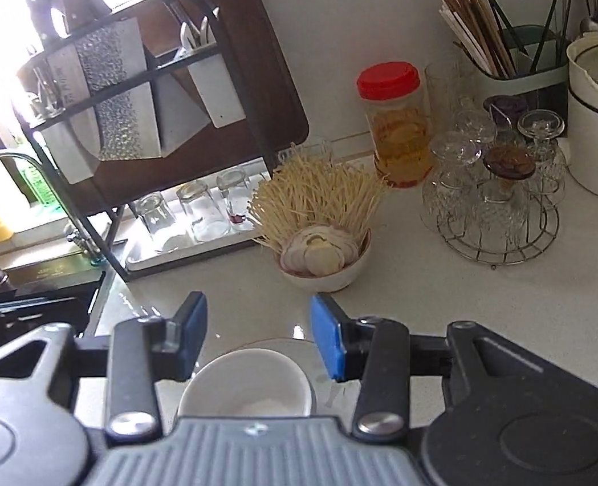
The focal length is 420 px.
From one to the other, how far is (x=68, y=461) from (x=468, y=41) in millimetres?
592

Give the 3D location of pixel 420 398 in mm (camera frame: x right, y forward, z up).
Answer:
(120, 381, -152)

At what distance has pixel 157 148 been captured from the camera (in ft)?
1.683

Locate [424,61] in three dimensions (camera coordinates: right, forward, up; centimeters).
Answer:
(20.2, 59.9, 27.8)

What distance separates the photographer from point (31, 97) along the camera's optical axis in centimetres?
44.4

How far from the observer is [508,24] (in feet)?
1.659

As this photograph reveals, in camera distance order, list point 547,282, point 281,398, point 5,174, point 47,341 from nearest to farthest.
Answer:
1. point 47,341
2. point 281,398
3. point 547,282
4. point 5,174

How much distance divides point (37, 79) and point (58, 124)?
0.219 ft

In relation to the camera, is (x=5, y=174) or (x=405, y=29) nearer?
(x=405, y=29)

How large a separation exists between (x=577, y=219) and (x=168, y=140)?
0.553m

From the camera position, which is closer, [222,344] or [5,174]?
[222,344]

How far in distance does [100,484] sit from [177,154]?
600mm

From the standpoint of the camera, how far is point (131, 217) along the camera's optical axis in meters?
0.780

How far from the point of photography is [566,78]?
505 mm

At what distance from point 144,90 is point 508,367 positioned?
1.590 ft

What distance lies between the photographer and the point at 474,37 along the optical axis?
0.480 meters

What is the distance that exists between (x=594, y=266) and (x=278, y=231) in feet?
1.283

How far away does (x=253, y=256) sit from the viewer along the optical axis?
60.4 cm

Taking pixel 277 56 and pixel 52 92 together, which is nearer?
pixel 52 92

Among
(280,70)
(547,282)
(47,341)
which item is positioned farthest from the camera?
(280,70)

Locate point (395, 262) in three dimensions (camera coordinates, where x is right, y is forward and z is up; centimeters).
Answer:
(12.2, 52.6, -2.5)

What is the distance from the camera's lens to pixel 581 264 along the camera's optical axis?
426 millimetres

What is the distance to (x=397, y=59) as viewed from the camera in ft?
1.957
